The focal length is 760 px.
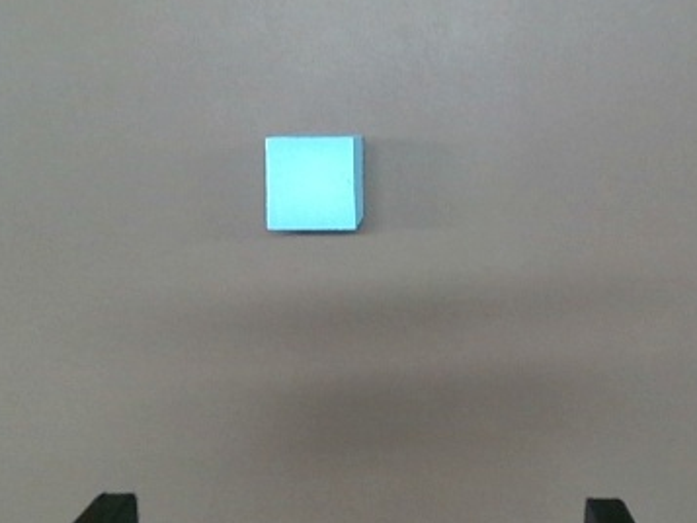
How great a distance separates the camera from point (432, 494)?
587 millimetres

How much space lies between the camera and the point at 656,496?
569mm

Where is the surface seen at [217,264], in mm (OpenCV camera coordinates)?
(-95, 2, 567)

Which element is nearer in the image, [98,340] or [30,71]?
[30,71]

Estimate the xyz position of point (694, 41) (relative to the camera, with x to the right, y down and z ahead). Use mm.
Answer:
(241, -153, 503)

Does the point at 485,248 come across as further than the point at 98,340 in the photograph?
No

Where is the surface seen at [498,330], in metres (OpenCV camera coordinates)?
(0.112, 0.051, 0.556)

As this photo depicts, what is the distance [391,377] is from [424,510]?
11.0cm

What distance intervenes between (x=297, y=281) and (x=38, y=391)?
0.218 metres

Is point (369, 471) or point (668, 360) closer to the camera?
point (668, 360)

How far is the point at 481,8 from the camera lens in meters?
0.512

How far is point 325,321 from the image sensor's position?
22.35 inches

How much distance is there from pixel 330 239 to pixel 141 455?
22.5 centimetres

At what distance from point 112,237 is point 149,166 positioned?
0.196 feet

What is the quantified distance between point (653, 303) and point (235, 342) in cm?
31.1

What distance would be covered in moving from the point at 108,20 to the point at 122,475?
1.118 feet

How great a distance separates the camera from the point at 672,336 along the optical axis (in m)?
0.545

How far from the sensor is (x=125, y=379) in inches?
23.26

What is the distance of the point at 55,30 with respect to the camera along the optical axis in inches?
21.38

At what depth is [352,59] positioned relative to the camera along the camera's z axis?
0.528 metres

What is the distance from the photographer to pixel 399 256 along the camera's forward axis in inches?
21.77
